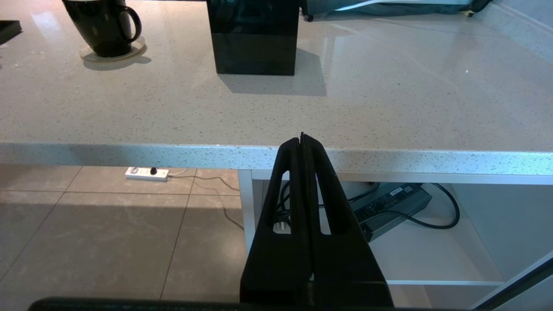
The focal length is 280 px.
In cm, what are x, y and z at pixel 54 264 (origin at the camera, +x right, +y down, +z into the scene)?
(-88.7, 42.4, 109.3)

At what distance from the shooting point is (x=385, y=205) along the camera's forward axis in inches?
26.81

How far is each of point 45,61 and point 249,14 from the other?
36.5 centimetres

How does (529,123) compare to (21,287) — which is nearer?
(529,123)

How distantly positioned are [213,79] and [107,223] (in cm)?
109.1

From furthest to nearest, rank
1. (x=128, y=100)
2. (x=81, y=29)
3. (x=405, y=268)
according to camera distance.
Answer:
(x=405, y=268), (x=81, y=29), (x=128, y=100)

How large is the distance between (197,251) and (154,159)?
91.0 centimetres

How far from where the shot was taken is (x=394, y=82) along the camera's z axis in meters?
0.451

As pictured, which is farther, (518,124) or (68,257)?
(68,257)

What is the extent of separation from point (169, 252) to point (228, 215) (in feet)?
0.926

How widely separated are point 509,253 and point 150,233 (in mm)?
1223

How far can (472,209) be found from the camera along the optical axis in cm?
76.3

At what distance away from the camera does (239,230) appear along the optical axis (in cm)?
121.4

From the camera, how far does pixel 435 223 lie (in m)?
0.758

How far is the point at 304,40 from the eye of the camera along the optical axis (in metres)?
0.559

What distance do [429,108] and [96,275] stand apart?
1.253m

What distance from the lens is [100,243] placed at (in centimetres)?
115.0

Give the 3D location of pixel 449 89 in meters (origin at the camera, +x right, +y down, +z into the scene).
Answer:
(0.274, -0.108, 0.442)

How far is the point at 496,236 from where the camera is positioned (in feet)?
2.264

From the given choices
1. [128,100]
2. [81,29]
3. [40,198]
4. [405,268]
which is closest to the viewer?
[128,100]

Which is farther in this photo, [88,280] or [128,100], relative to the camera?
[88,280]

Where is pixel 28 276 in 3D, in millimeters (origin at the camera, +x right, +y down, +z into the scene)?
(-959, 457, 1061)

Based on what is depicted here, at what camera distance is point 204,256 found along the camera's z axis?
1.127 meters
